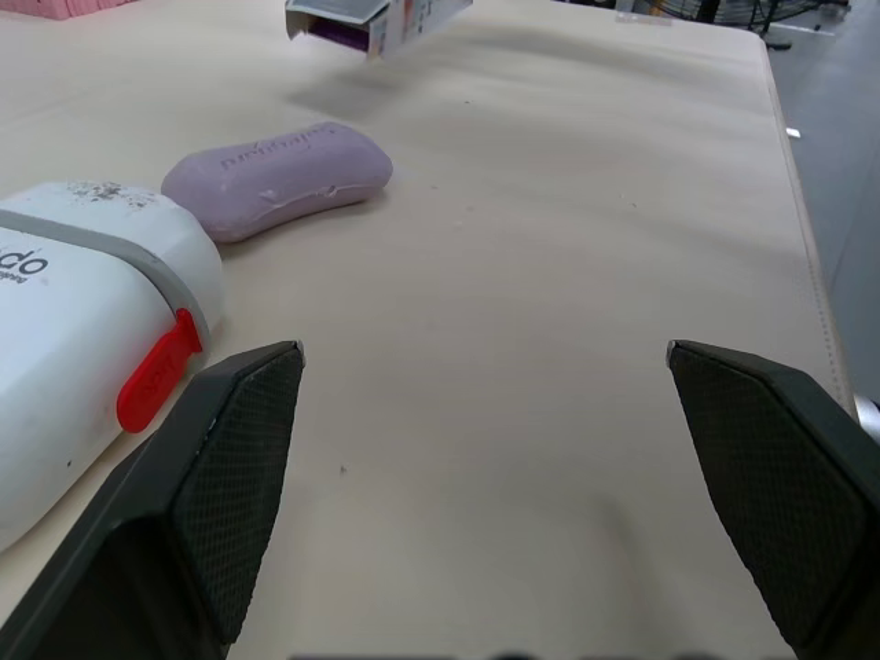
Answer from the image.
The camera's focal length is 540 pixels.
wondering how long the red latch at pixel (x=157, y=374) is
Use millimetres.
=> Estimated 31 mm.
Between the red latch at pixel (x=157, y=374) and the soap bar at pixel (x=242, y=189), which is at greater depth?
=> The soap bar, by depth.
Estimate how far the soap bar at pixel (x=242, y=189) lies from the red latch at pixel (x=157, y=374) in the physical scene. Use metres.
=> Best guess: 0.085 m.
